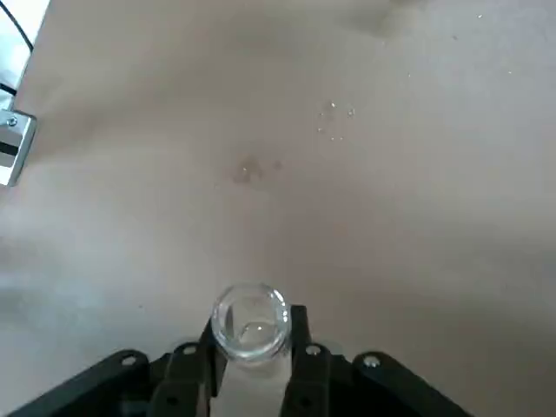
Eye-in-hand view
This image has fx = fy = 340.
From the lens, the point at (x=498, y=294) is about 0.294 m away.
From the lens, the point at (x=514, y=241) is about 0.296 m away.
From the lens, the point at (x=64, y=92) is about 0.375 m away.
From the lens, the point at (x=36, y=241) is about 0.362 m away.
